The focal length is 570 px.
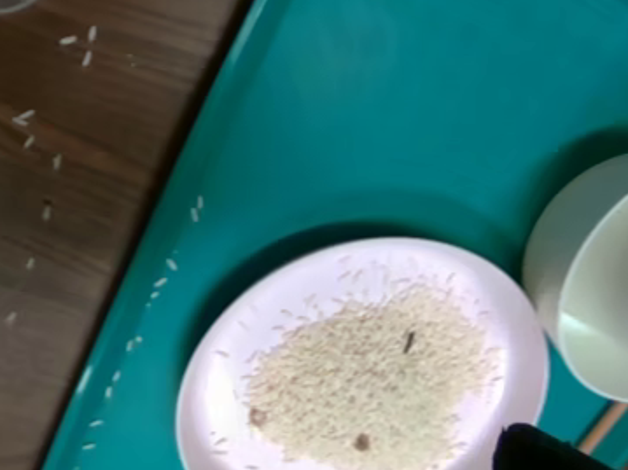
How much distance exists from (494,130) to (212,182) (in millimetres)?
129

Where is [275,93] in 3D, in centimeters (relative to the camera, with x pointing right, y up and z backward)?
(-1.7, 5.9, -24.0)

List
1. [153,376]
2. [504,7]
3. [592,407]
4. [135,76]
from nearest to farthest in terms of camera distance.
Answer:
[135,76], [504,7], [153,376], [592,407]

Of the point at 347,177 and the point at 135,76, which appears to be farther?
the point at 347,177

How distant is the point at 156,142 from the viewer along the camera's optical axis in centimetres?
23.7

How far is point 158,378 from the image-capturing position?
275 mm

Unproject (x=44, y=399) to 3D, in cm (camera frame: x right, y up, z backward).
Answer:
(-13.5, -8.3, -26.7)

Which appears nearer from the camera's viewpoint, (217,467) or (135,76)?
(135,76)

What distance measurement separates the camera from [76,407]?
257mm

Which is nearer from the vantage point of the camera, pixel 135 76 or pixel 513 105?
pixel 135 76

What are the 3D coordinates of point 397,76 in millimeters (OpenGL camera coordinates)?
(34, 67, -251)

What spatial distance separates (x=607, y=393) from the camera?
0.277 m

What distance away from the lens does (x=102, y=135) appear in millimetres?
230

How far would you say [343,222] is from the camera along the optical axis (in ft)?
0.885

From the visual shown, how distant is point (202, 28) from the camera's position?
0.743ft

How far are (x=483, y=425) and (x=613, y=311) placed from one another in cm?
10.6

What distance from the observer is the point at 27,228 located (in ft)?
0.772

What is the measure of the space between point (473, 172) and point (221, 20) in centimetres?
13.3

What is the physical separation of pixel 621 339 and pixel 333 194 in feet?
0.442

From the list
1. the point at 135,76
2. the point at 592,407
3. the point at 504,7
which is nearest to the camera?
the point at 135,76

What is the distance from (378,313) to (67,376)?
156 millimetres

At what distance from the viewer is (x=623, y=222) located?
0.254 m

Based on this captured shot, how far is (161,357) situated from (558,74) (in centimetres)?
22.3
